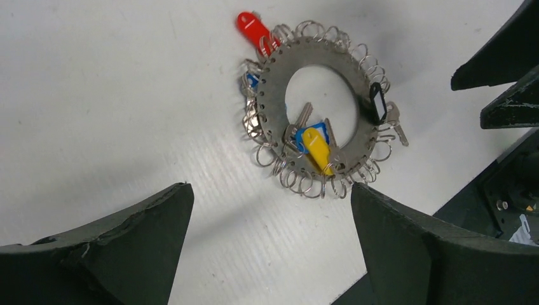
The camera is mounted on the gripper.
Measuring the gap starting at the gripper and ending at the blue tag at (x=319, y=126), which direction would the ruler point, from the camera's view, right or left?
right
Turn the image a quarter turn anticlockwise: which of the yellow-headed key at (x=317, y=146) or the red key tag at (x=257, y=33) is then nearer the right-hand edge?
the yellow-headed key
